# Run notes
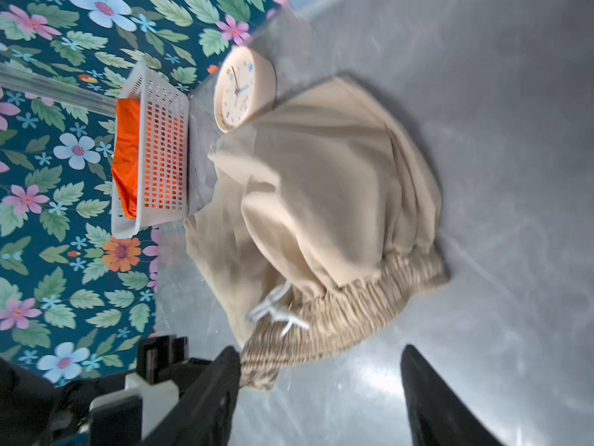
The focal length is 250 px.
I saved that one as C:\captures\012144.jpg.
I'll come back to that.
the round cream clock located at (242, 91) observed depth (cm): 38.6
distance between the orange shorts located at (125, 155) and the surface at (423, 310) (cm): 71.1
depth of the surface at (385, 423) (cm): 23.6
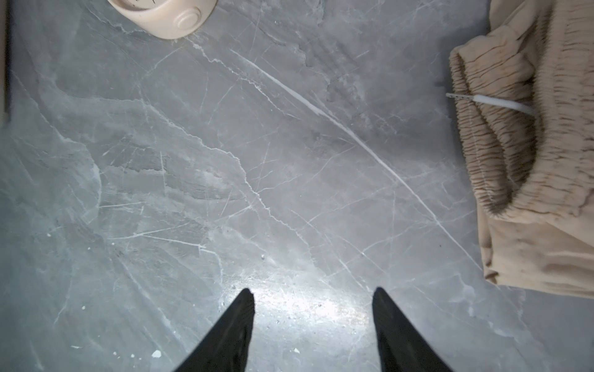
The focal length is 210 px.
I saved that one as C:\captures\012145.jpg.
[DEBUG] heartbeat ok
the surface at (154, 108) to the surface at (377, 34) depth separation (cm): 4.6
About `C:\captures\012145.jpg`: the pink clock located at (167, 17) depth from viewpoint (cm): 20.9
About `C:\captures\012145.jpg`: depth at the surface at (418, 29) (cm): 19.6
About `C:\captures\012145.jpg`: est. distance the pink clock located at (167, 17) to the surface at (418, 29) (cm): 24.8
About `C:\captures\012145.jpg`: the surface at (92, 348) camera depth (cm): 26.7
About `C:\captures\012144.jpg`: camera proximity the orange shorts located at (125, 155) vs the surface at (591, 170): surface at (591, 170)
